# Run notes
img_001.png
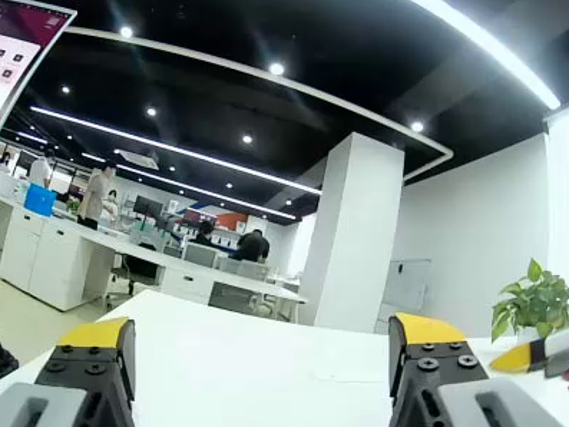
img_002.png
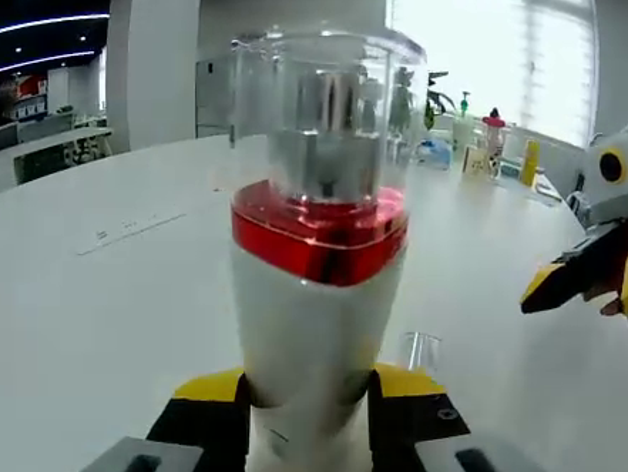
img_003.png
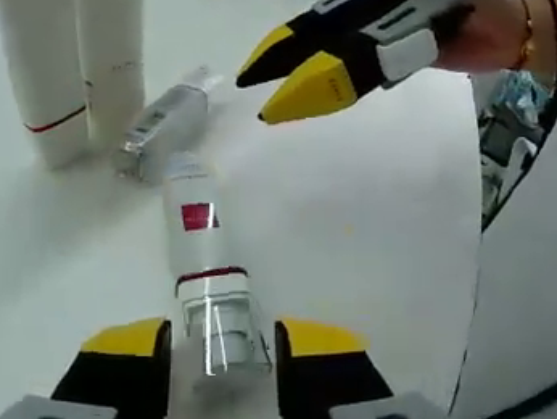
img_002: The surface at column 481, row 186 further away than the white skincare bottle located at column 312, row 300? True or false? True
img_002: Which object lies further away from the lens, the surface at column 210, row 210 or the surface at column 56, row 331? The surface at column 210, row 210
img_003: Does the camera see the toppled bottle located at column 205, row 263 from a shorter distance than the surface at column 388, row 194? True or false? True
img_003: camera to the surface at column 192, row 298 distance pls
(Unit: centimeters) 11.8 cm
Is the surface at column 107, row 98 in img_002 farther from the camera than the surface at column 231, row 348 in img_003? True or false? True
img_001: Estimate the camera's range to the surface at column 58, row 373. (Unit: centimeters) 6.0 cm
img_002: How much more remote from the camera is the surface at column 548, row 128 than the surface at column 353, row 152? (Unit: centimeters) 147.3 cm
